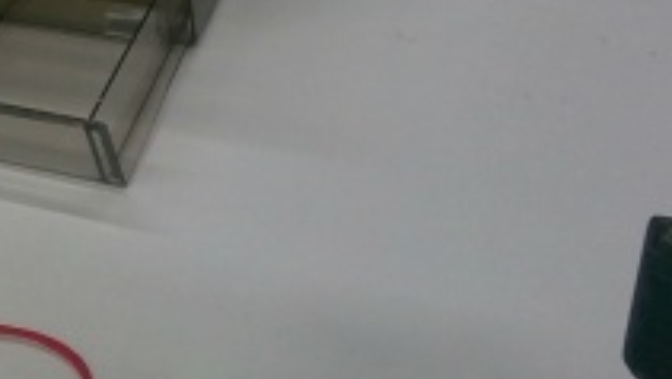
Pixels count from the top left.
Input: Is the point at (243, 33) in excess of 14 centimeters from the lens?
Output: yes
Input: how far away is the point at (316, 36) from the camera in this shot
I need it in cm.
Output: ~26.8 centimeters
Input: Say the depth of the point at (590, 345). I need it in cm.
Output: ~19.6 centimeters
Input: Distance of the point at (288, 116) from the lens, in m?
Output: ~0.242 meters
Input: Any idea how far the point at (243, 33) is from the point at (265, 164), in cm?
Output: ~6.7 centimeters
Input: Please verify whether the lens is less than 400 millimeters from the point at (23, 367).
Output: yes
